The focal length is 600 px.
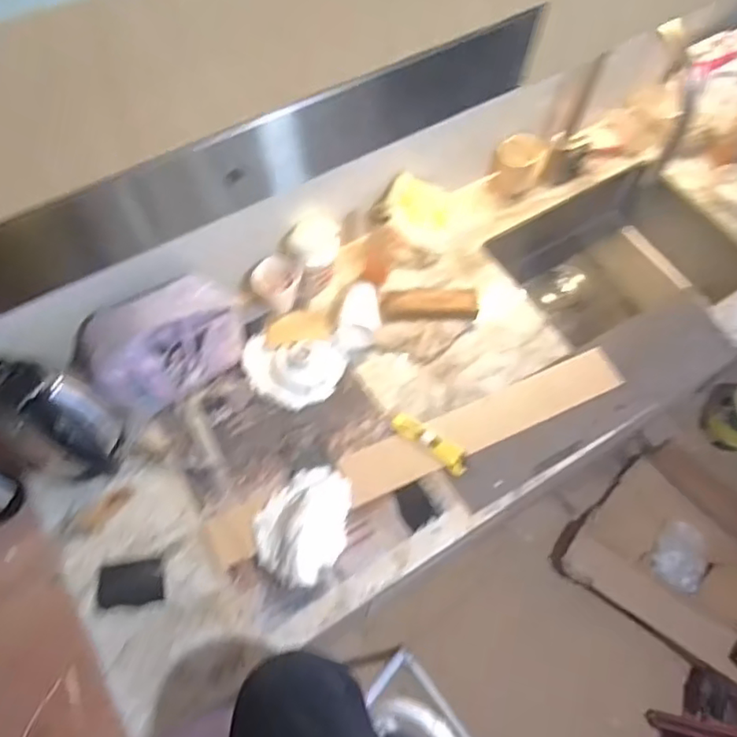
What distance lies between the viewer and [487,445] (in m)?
1.001

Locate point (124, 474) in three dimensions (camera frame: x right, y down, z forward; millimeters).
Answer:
(-385, 167, 949)

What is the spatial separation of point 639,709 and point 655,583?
321 mm

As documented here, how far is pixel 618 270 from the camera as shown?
4.962ft

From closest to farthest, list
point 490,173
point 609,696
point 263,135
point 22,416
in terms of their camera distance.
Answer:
point 263,135
point 22,416
point 490,173
point 609,696

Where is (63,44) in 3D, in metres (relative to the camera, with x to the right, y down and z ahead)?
(-0.157, -0.167, 0.309)

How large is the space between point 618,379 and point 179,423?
2.498 feet

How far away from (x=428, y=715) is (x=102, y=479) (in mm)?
587

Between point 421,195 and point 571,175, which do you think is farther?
point 571,175

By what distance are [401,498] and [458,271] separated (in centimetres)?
47.7

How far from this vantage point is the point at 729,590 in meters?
1.653

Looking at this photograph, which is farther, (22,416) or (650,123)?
(650,123)

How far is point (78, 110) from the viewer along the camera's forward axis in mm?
350

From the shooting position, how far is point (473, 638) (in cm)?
173.5

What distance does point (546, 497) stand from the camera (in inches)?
71.40

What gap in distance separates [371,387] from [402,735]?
1.850 feet

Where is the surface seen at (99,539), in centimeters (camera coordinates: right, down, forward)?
(-40.8, 26.0, 91.2)

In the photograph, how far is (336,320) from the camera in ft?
3.529

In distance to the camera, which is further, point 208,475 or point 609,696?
point 609,696

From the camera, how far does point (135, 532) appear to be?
921 mm

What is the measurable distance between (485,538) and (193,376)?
1135 millimetres

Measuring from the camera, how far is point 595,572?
1668 millimetres

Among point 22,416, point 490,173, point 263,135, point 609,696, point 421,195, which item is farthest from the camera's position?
point 609,696
